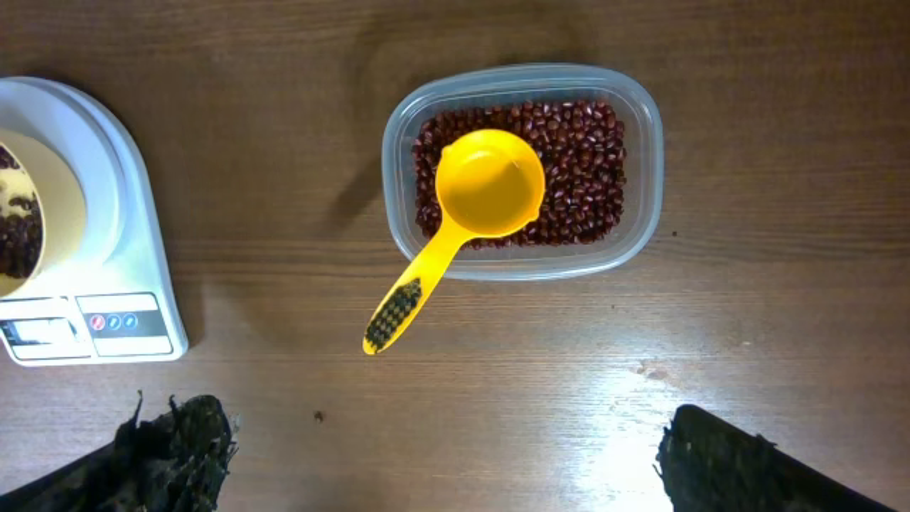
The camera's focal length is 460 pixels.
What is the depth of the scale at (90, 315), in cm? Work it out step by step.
Physical size: about 21.1 cm
Opposite edges: (93, 100), (93, 363)
Apparent size = 363 - 100 = 263 px
Distance from the camera = focal length * physical size / apparent size = 460 * 21.1 / 263 = 36.9 cm
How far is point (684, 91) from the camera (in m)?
0.32
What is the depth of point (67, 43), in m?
0.34
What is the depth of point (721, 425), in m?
0.08
